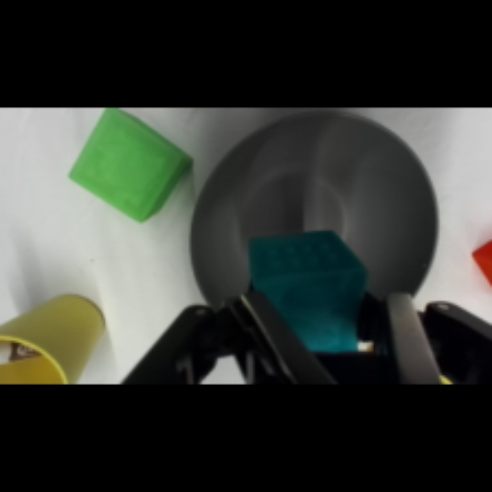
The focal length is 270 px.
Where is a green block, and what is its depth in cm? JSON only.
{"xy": [126, 163], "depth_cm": 17.1}
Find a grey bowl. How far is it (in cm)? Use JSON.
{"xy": [345, 174], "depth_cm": 22.7}
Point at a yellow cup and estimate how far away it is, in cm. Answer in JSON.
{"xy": [64, 332], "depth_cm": 20.5}
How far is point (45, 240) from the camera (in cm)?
23.8
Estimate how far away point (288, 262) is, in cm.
13.7
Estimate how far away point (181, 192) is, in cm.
23.3
